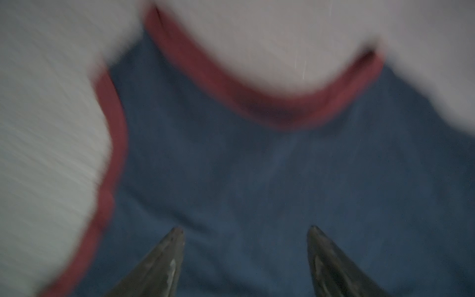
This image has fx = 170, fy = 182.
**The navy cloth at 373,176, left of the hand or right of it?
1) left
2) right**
2

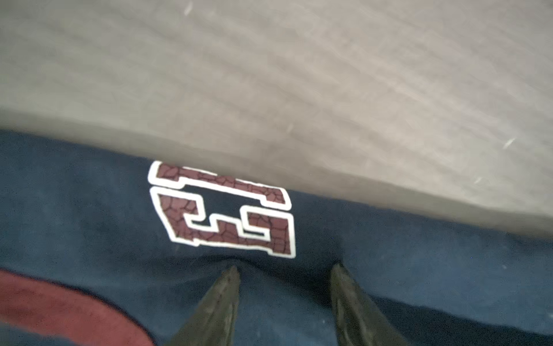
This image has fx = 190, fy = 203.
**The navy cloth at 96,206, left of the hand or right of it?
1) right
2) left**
2

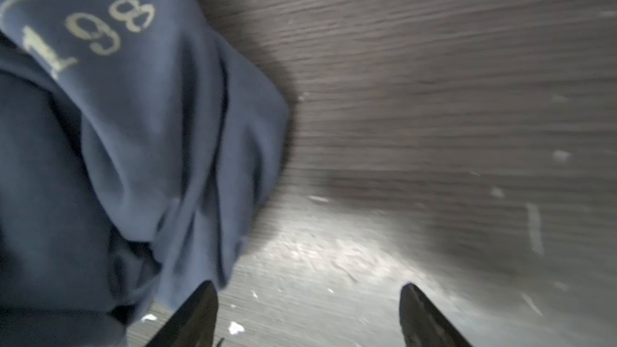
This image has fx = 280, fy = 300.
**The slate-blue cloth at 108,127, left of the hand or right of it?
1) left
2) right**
1

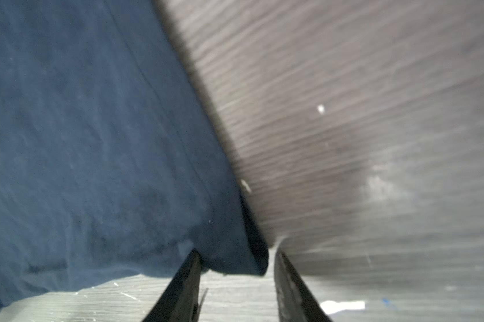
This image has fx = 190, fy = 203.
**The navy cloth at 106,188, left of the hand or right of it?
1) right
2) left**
2

